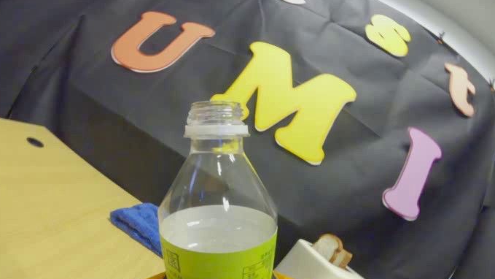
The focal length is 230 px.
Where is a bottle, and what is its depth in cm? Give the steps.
Location: (217, 212)
Edge pixels: (160, 231), (276, 231)
Span in the image = 276 - 160 = 116 px
Physical span ≈ 5.6 cm
Depth = focal length · physical span / span in the image = 230 · 5.6 / 116 = 11.1 cm
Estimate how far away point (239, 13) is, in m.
0.696
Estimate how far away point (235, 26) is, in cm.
68.7
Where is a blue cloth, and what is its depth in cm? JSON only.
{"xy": [136, 226], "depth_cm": 41.0}
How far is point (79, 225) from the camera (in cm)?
34.1
